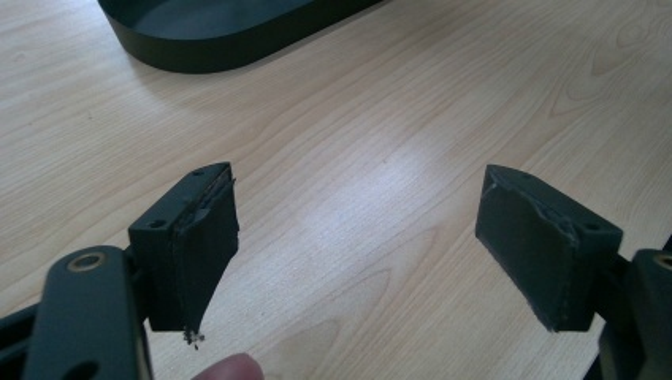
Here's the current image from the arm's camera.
Query: Point (289,257) from point (313,309), distance in cm? Leave out the unit.
Result: 3.1
Query: How far is point (373,320) from point (360,339) in cm? Leave out the unit.
Result: 1.1
Query: For this image, determine the depth of point (612,83). In cm, please. Leave out the unit.
Result: 28.2
Query: Not the pixel distance, the real one: how far is point (65,111) from point (205,38) in cm? Leave out the unit.
Result: 10.7
Query: For point (205,38) and point (289,257), how much farther from the camera is the first in cm? Leave out the unit.
Result: 4.8
Query: What's the distance to point (65,111) from the camera position in cm? Leave out the unit.
Result: 23.2
Query: What's the range from the camera to point (373,320) in cm? Leave out the unit.
Result: 17.5
